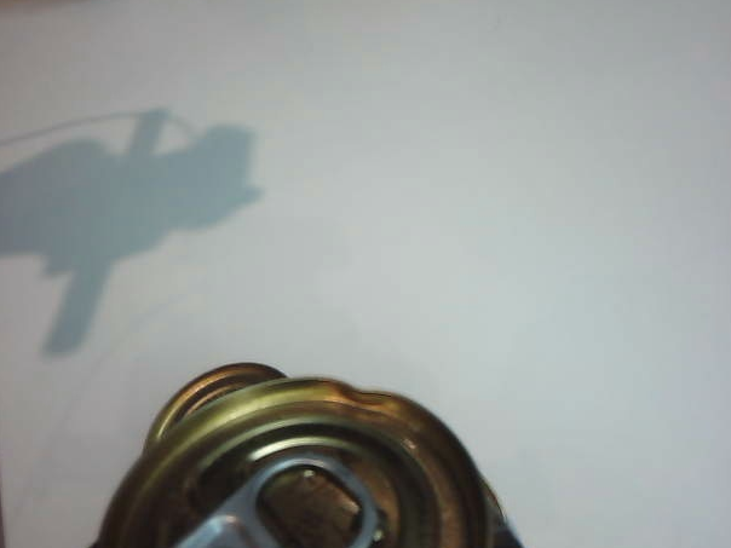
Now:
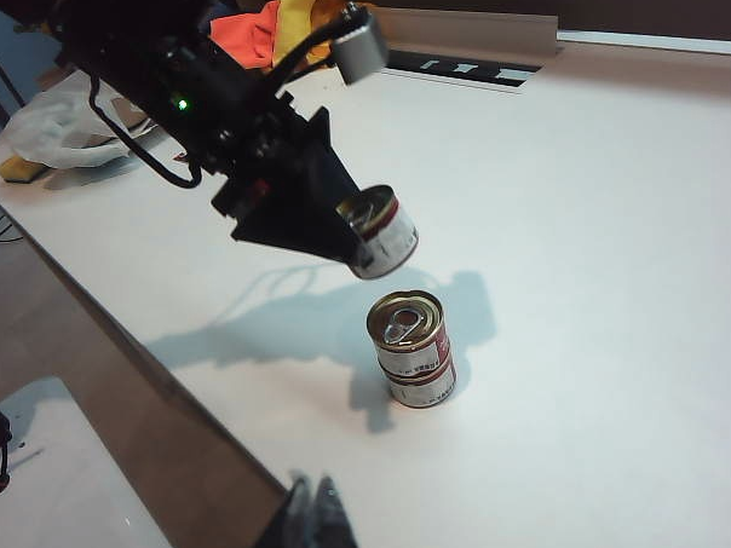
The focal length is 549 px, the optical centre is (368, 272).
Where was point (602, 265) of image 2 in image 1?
out of view
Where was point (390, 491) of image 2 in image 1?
out of view
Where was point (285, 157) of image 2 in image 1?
moved
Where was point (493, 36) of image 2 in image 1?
out of view
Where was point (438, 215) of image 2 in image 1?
[555, 163]
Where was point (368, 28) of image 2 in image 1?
moved
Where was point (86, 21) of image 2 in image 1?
moved
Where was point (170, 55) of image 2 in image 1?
moved
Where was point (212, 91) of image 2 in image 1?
moved
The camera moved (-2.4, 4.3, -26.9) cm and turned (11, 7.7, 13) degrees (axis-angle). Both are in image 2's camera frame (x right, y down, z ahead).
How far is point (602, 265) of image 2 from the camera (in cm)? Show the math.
Same point in image 1: out of view, so can't triangulate
Depth by eye ~ 46.7 cm
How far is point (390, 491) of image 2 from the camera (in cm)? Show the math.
Same point in image 1: out of view, so can't triangulate
Depth by eye ~ 36.5 cm
